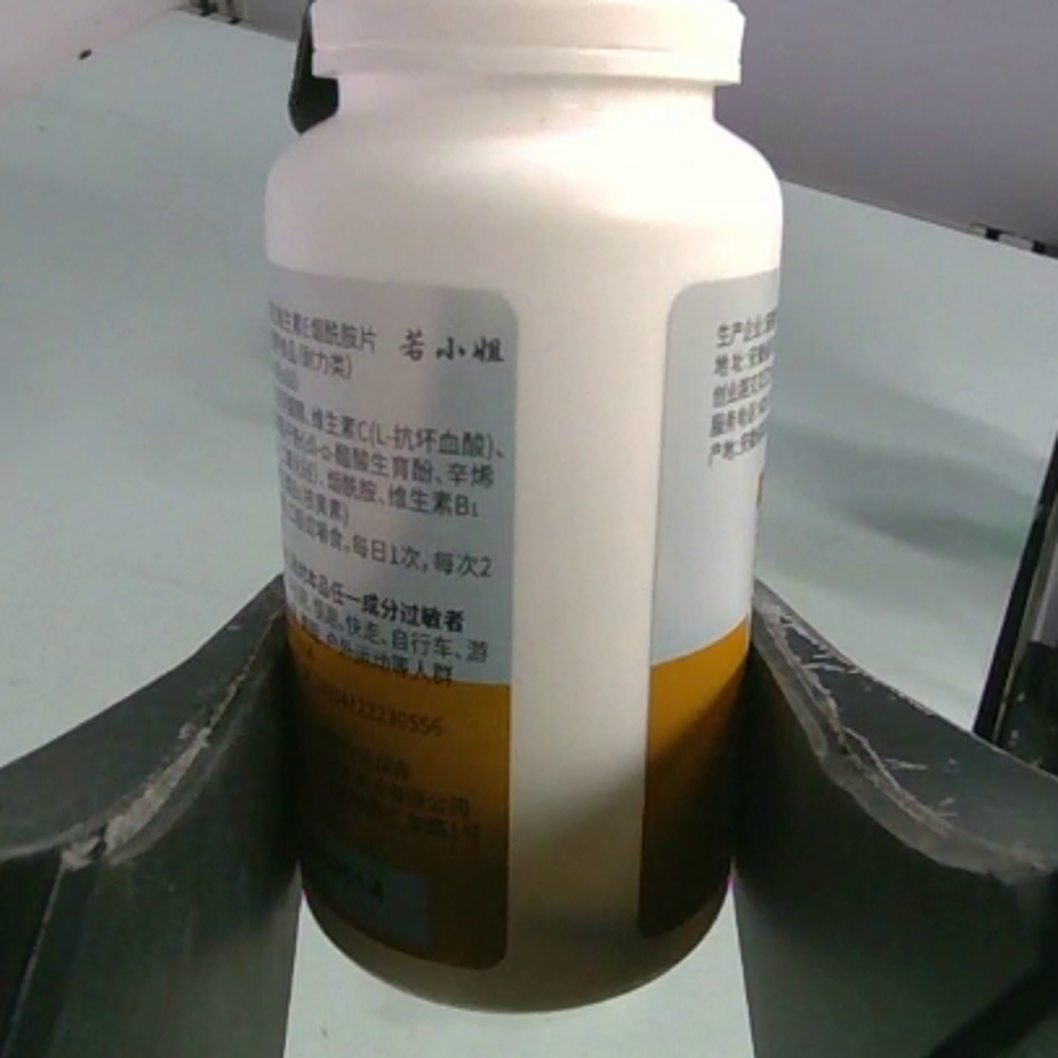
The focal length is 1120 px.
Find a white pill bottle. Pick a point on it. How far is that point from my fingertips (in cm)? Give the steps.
Where the fingertips would meet: at (534, 605), depth ≈ 14.9 cm
White pill bottle: at (526, 211), depth ≈ 8.8 cm
Forward = object depth - fingertip depth = 8.8 - 14.9 = -6.1 cm
Right of the fingertips ≈ 0.0 cm
Down from the fingertips ≈ -3.9 cm
Distance = √(forward² + right² + down²) = √((-6.1)² + 0.0² + (-3.9)²) = 7.2 cm
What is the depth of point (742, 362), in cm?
10.2
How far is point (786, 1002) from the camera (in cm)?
11.3
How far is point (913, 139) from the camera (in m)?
0.747
